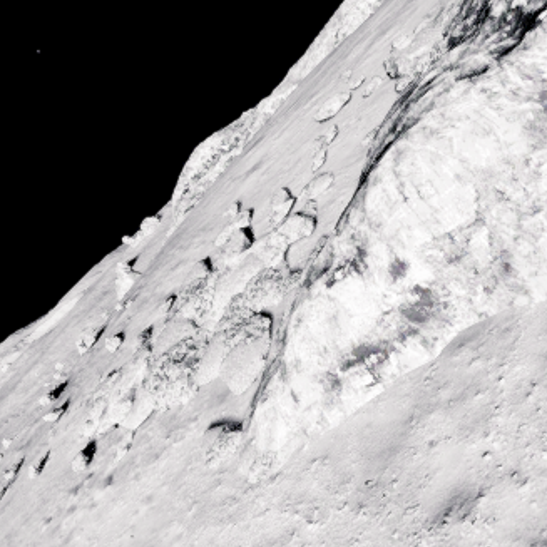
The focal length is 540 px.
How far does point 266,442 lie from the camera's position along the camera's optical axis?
839 cm

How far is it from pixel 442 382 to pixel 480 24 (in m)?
5.96

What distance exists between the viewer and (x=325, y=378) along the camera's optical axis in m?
7.86

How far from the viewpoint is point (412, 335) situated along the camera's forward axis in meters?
7.34

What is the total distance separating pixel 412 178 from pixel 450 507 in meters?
3.86

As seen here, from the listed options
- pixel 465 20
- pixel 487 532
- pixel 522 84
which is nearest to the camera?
pixel 487 532

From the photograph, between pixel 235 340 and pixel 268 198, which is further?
pixel 268 198

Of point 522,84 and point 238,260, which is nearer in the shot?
point 522,84

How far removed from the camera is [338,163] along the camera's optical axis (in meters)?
12.6

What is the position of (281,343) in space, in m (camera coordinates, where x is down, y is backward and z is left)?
(1.05, -8.98, -0.20)

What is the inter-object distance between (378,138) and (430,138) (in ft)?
9.26

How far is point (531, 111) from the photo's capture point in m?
6.27

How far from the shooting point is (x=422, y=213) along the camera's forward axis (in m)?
6.87

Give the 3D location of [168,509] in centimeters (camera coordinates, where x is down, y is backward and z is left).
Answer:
(366, -965, 159)

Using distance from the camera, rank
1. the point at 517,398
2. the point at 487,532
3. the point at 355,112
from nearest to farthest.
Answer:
the point at 487,532, the point at 517,398, the point at 355,112

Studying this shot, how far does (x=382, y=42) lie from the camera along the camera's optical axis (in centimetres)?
1526

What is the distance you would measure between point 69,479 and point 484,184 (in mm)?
11409

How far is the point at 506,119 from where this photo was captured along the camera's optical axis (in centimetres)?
634

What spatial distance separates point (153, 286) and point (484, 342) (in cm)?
1323

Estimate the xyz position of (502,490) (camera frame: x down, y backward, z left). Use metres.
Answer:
(2.12, -5.51, -2.32)

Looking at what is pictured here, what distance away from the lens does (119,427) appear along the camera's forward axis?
42.8 ft

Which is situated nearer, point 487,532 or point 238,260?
point 487,532

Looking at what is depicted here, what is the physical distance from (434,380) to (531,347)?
4.37 ft
